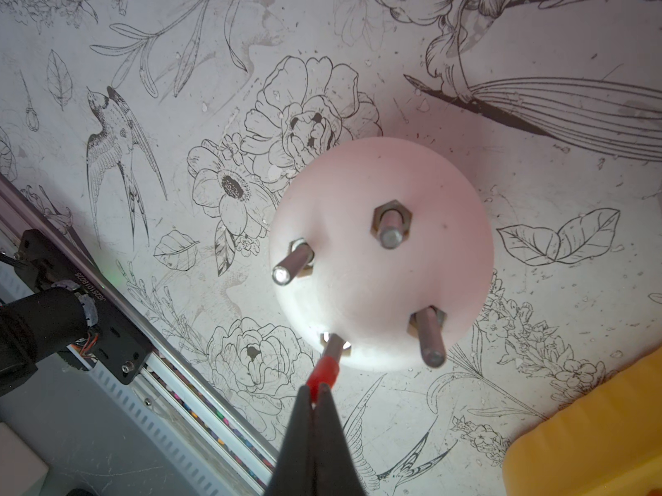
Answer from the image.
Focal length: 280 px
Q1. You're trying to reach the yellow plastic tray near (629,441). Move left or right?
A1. Right, that's it.

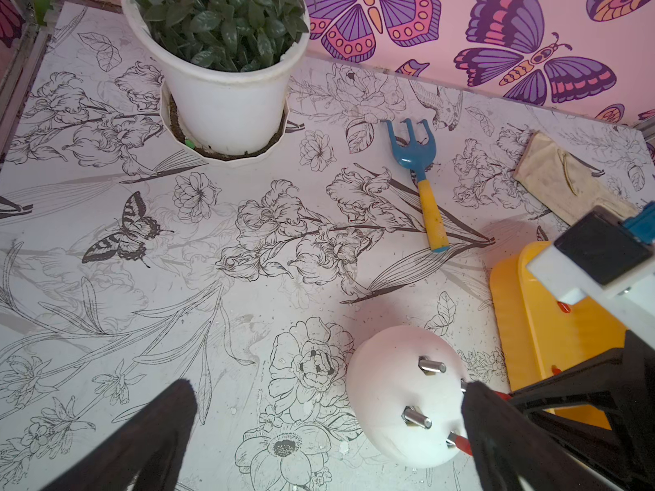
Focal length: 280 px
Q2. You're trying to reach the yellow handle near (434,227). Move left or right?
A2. Right, that's it.

